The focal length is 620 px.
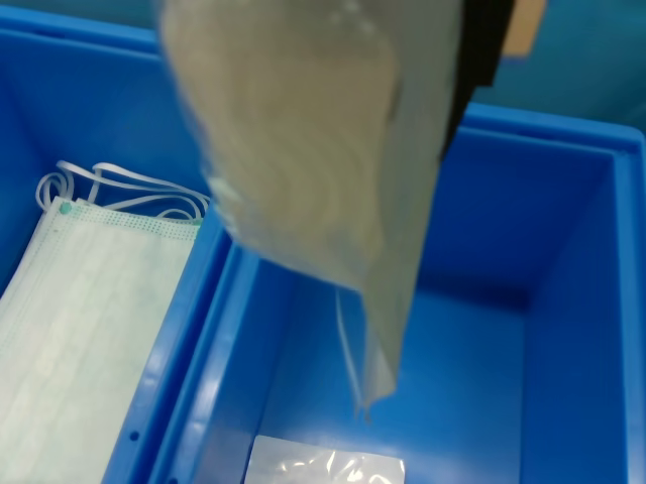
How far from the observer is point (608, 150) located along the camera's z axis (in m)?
0.262

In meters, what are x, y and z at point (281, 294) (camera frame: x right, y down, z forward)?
(-0.022, 0.026, 0.302)

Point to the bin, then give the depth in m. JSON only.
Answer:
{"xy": [565, 303], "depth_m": 0.288}

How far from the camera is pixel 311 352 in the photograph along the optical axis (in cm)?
33.5

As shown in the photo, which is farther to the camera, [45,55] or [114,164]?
[114,164]

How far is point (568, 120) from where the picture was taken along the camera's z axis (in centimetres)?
26.5

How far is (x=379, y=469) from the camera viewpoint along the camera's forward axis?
29.4cm

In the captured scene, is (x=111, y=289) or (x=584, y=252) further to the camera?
(x=111, y=289)

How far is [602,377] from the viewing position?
0.230 meters

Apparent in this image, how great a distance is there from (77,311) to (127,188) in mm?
79

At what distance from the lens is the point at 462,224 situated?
1.038ft

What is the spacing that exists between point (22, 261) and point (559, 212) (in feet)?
0.915

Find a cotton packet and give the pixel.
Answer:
(303,151)

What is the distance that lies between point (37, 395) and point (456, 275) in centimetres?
22.5

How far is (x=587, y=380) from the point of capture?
0.800 ft

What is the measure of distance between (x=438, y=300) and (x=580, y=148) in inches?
5.04

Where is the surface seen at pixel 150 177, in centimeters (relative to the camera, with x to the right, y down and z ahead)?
(-10.0, -3.6, 35.7)

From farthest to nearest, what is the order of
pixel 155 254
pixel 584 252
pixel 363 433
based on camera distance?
pixel 155 254 > pixel 363 433 > pixel 584 252

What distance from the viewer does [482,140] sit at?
270 mm
